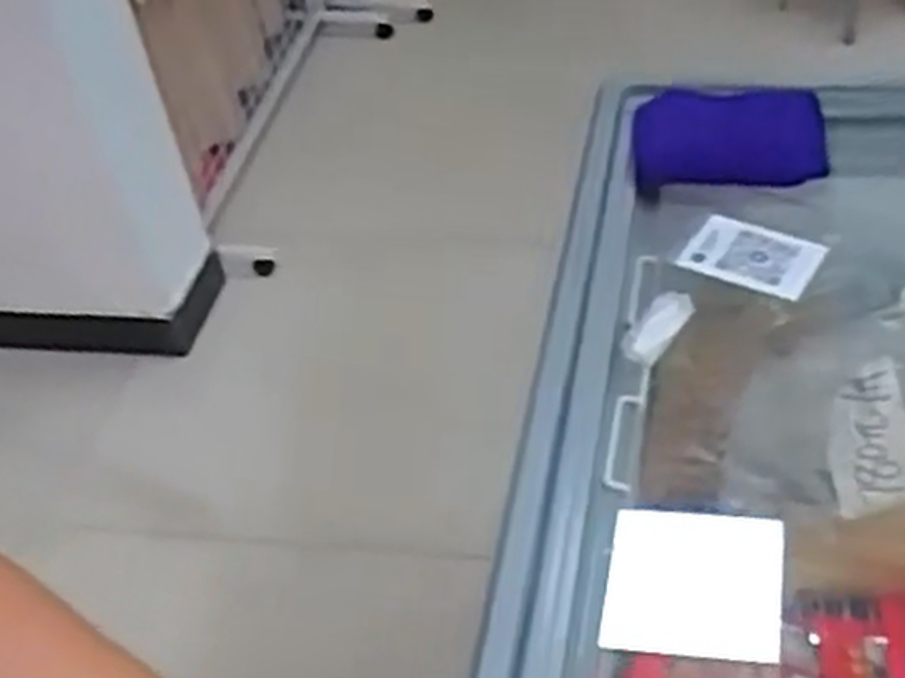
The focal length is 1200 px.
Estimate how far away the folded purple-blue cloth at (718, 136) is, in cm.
123.1
